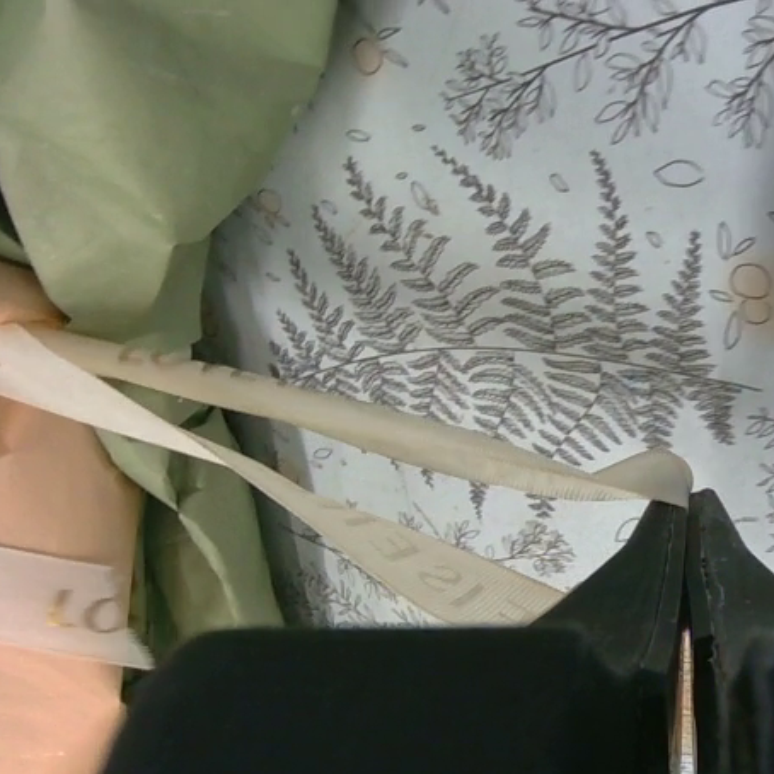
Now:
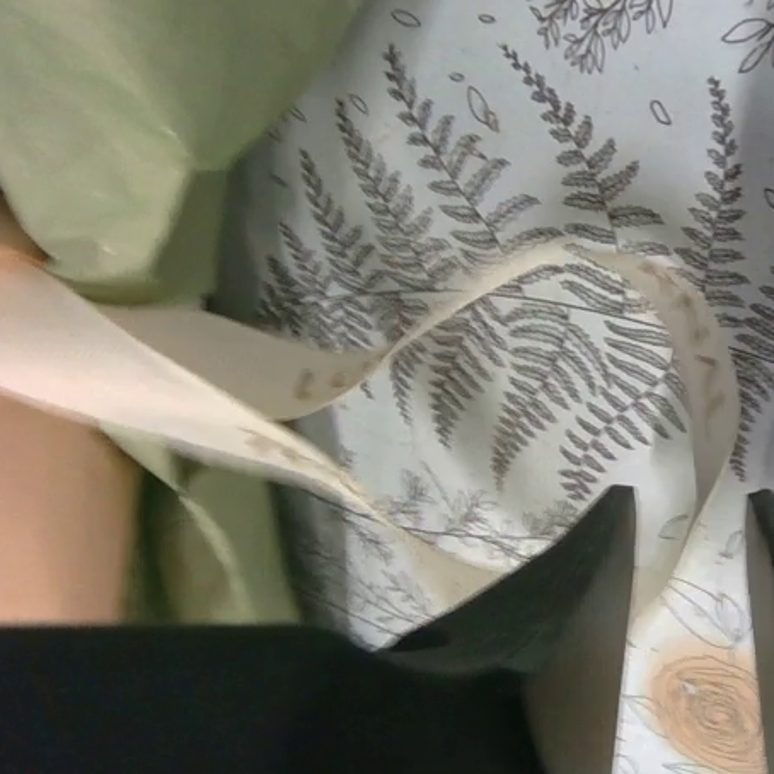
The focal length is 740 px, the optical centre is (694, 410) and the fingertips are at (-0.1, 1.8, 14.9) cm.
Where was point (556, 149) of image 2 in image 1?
[485, 222]
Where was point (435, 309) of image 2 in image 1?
[408, 367]
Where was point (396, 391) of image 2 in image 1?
[385, 443]
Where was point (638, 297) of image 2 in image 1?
[565, 334]
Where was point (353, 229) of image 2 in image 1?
[336, 309]
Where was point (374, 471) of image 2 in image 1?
[373, 514]
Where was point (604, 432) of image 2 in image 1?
[556, 453]
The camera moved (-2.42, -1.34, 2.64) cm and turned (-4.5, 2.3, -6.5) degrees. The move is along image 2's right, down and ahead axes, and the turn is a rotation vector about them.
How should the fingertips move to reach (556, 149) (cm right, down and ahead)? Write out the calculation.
Match in image 1: (485, 222)
Lens distortion: small
Without the rotation = (485, 222) rotated by (4.5, -2.3, 6.5) degrees = (474, 131)
Disparity in x = 474 - 556 = -82 px
Pixels from centre = 474 - 694 = -220 px
Depth = (focal length * move right - pixels from centre * move ahead) / disparity = (740 * (-2.42) - (-220) * 2.64) / (-82) = (-1790.8 - (-580.8)) / (-82) = -1210 / (-82) = 14.8 cm
Right of the camera = (x - centre x) * depth / focal length = (556 - 694) * 14.8 / 740 = -2.8 cm
Down from the camera = (y - centre y) * depth / focal length = (149 - 410) * 14.8 / 740 = -5.2 cm
Offset = (right, down, depth) - fingertips = (-2.8, -5.2, 14.8) - (-0.1, 1.8, 14.9) = (-2.7, -7.0, -0.1) cm
Between the fingers? no
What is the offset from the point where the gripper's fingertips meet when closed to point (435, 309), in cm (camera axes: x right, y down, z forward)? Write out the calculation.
Match in image 1: (408, 367)
Lens distortion: small
Without the rotation = (408, 367) rotated by (4.5, -2.3, 6.5) degrees = (381, 272)
Disparity in x = 381 - 435 = -54 px
Pixels from centre = 381 - 694 = -313 px
Depth = (focal length * move right - pixels from centre * move ahead) / disparity = (740 * (-2.42) - (-313) * 2.64) / (-54) = (-1790.8 - (-826.32)) / (-54) = -964.48 / (-54) = 17.9 cm
Right of the camera = (x - centre x) * depth / focal length = (435 - 694) * 17.9 / 740 = -6.3 cm
Down from the camera = (y - centre y) * depth / focal length = (309 - 410) * 17.9 / 740 = -2.4 cm
Offset = (right, down, depth) - fingertips = (-6.3, -2.4, 17.9) - (-0.1, 1.8, 14.9) = (-6.2, -4.2, 3.0) cm
Between the fingers? no
